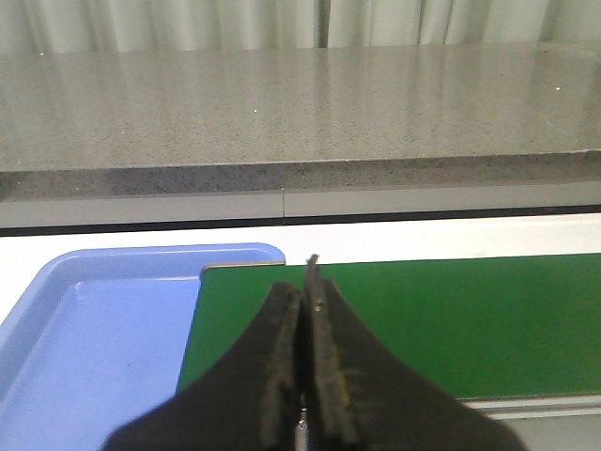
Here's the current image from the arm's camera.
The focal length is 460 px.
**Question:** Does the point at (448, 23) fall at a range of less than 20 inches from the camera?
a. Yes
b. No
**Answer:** b.

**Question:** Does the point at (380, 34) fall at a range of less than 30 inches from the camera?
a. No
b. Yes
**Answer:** a.

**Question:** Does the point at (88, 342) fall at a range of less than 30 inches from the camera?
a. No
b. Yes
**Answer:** b.

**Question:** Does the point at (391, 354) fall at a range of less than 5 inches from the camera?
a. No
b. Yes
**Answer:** b.

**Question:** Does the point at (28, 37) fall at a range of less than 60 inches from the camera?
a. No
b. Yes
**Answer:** b.

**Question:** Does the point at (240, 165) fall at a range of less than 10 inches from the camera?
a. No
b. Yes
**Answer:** a.

